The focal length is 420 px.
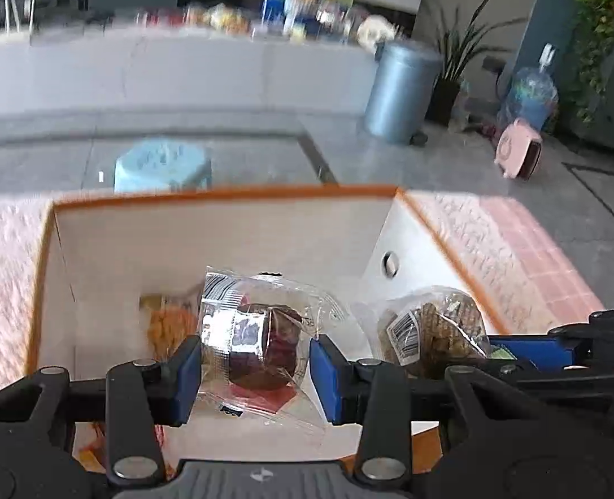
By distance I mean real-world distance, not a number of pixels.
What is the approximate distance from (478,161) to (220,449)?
176.6cm

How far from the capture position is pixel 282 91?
1601 mm

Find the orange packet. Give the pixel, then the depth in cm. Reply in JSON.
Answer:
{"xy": [169, 329], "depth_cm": 30.9}

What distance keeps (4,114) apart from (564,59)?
2.97 metres

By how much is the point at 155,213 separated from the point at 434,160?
1.50m

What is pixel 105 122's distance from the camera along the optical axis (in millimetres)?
1356

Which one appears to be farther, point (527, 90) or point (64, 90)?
point (527, 90)

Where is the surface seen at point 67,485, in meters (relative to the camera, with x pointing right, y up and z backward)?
(-0.035, -0.036, -0.049)

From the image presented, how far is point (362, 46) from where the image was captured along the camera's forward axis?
1590 millimetres

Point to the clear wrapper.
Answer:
[259,348]

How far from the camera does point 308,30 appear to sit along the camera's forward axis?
1.52 meters

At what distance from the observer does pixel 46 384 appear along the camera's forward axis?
7.9 centimetres

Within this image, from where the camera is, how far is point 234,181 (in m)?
1.24

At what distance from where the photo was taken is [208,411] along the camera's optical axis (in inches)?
11.43

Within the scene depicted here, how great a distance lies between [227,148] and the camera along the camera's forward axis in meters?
1.37

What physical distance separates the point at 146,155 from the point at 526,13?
215.3cm

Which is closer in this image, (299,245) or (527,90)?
(299,245)

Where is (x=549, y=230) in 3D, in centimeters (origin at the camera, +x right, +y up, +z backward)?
(95.7, 7.2, -145.9)

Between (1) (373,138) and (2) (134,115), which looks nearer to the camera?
(2) (134,115)
